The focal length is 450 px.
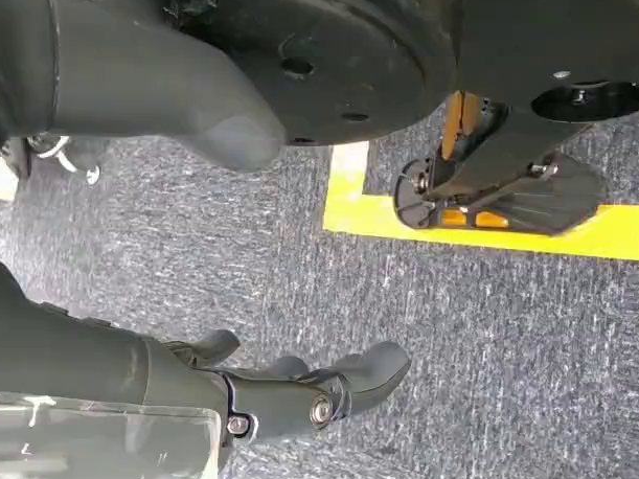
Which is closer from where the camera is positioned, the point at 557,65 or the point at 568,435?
the point at 557,65

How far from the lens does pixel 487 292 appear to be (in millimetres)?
562

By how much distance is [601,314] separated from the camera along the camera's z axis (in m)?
0.505

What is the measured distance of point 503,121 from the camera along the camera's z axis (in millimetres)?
274

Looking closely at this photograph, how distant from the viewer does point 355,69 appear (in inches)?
4.48

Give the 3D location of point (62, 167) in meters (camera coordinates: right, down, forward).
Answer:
(-0.622, -0.173, 1.047)

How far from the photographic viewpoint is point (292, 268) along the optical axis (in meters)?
0.713

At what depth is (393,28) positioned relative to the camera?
0.339 ft

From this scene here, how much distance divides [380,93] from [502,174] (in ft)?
0.942

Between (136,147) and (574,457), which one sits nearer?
(574,457)

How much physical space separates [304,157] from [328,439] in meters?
0.426

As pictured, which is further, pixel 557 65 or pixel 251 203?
pixel 251 203

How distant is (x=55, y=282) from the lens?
1.024m

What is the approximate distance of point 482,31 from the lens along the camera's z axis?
0.172 meters

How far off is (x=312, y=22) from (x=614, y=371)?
0.539 meters

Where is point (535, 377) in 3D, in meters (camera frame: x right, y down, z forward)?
(0.244, 0.156, 0.529)

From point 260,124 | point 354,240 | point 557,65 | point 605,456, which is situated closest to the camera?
point 260,124

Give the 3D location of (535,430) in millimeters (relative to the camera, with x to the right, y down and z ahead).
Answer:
(243, 216, 524)

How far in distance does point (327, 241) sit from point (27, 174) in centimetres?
90.0

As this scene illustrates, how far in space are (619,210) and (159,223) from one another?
0.738 meters

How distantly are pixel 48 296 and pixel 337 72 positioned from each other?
3.752 ft

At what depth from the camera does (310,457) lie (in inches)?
25.60

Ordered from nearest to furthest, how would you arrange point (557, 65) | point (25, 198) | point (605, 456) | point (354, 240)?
1. point (557, 65)
2. point (605, 456)
3. point (354, 240)
4. point (25, 198)
